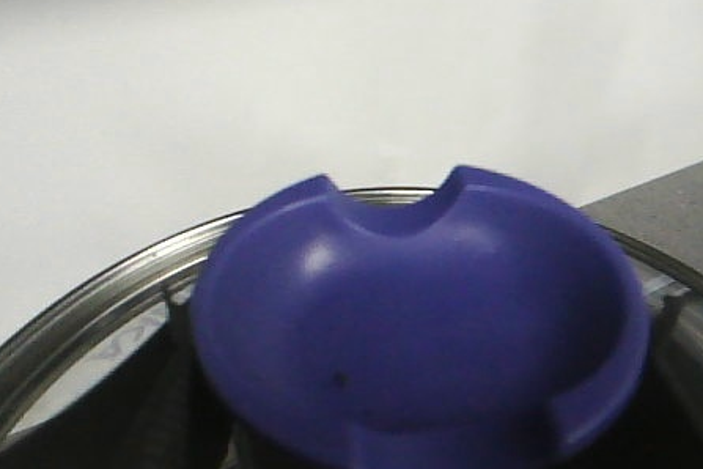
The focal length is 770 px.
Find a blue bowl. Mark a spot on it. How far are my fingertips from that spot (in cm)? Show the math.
Where the fingertips would meet: pixel (415, 343), depth ≈ 11.6 cm
Blue bowl: pixel (436, 347), depth ≈ 10.6 cm
Ahead = object depth − fingertip depth = 10.6 − 11.6 = -1.0 cm
Right of the fingertips ≈ 0.3 cm
Down from the fingertips ≈ -0.2 cm
Distance = √(ahead² + right² + down²) = √((-1.0)² + 0.3² + (-0.2)²) = 1.1 cm
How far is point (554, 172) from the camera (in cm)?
61.2
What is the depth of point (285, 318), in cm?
10.5
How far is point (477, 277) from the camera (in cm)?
11.3
